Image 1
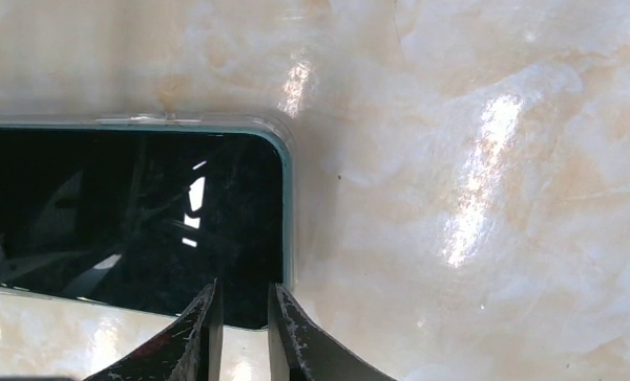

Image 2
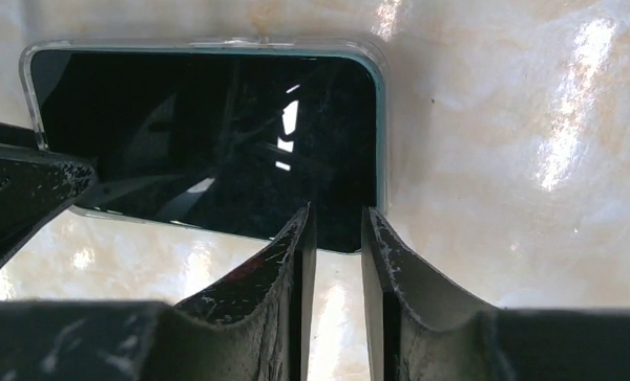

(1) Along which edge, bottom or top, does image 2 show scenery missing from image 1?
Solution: bottom
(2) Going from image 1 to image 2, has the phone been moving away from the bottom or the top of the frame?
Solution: the bottom
